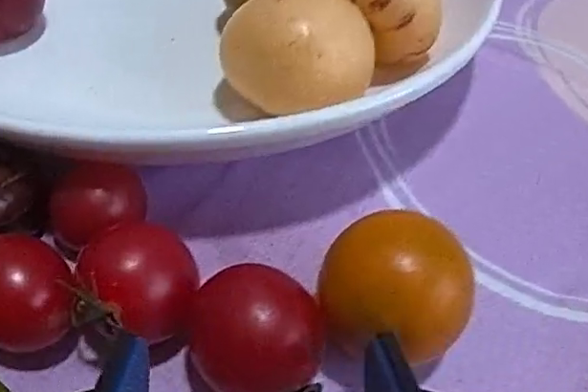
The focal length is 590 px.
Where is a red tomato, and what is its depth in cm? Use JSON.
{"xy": [254, 331], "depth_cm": 12.5}
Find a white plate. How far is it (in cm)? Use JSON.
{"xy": [121, 72], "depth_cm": 20.7}
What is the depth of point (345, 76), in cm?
16.7
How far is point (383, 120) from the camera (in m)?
0.207
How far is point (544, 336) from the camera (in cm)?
15.2
